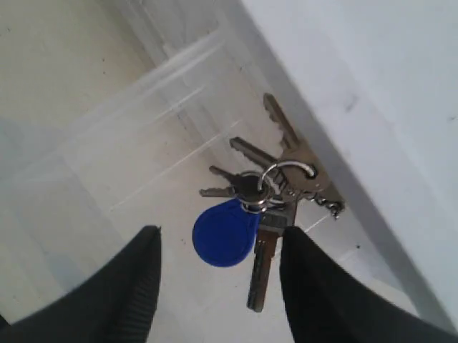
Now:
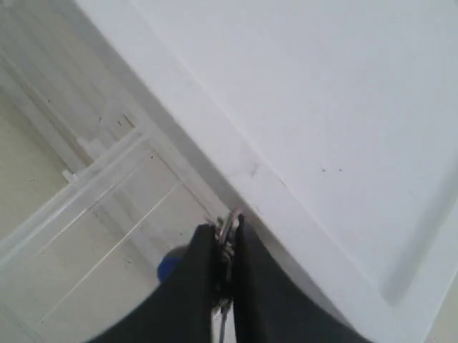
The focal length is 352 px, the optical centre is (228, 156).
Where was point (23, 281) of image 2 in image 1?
[136, 181]
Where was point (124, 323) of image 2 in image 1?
on the gripper
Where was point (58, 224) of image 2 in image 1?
[166, 132]
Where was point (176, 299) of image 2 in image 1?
on the gripper
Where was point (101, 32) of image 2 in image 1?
out of view
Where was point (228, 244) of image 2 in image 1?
on the gripper
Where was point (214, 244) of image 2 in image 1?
on the gripper
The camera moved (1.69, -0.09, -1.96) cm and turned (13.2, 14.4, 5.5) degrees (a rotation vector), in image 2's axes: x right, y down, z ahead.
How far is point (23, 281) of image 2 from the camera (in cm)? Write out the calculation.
Same point in image 1: (136, 181)
Lens distortion: small
With the camera's turn undone = (136, 181) rotated by (-13.2, -14.4, -5.5) degrees = (32, 288)
Shift in x = 32 - 23 = 9 px, too small to triangulate
Depth: about 29.7 cm
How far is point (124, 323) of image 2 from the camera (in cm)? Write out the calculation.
Same point in image 1: it moves with the camera, so can't triangulate
Depth: about 6.4 cm
